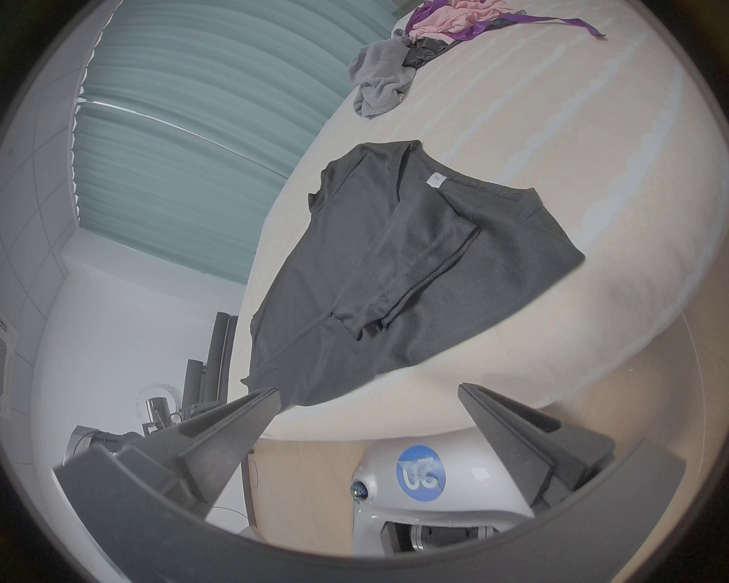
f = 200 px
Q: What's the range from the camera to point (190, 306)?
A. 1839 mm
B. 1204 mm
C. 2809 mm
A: A
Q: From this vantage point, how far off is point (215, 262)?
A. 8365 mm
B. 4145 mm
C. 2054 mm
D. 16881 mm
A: C
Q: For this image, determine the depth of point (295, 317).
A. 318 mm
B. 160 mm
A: A
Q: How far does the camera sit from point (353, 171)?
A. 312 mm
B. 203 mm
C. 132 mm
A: A
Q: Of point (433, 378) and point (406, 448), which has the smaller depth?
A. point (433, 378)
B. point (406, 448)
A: A
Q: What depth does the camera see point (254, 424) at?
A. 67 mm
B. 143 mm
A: A
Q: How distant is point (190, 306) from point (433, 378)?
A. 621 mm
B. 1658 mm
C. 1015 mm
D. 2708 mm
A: D
